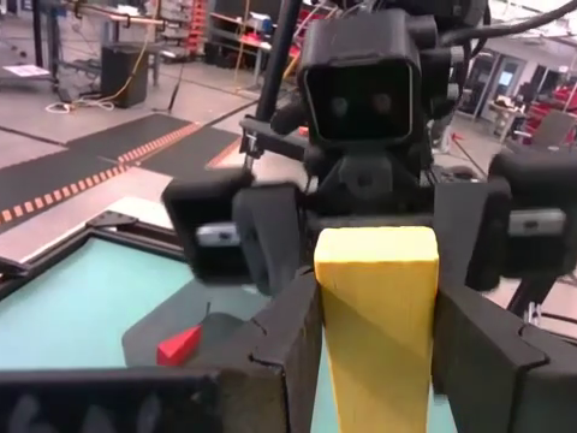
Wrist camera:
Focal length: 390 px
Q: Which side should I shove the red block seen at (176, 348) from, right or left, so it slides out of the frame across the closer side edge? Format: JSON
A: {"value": "right"}
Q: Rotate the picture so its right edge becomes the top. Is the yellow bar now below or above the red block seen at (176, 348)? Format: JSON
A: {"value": "above"}
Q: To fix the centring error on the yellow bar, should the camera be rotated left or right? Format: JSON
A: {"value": "right"}
